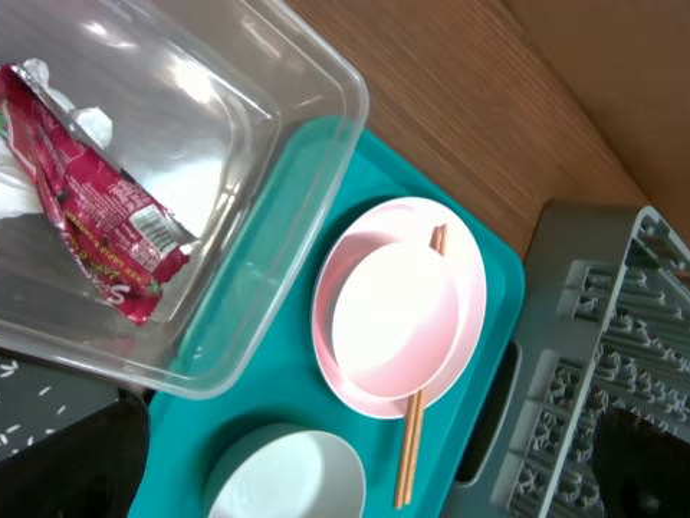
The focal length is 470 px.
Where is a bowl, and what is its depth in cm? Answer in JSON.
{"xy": [397, 310], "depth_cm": 40.2}
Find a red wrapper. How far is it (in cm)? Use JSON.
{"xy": [120, 229], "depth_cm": 26.4}
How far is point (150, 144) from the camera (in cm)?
28.5
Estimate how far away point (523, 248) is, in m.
0.51
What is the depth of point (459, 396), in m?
0.47
